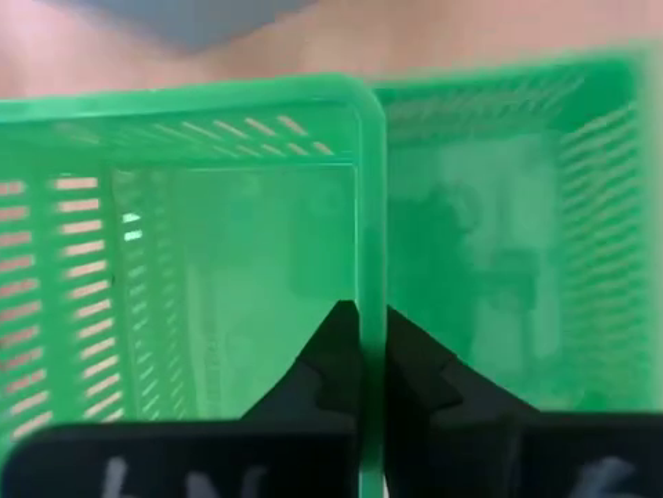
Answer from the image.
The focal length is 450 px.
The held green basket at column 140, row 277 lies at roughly 18 cm from the camera.
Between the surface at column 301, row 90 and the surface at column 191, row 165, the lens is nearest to the surface at column 301, row 90.
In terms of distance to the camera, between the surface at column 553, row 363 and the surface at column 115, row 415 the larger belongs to the surface at column 553, row 363.
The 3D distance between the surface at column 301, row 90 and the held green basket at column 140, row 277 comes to 13 cm.
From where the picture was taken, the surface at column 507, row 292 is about 22 cm away.
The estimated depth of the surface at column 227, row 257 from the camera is 20 cm.
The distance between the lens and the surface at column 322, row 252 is 19 cm.
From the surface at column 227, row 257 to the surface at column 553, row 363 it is 17 cm.
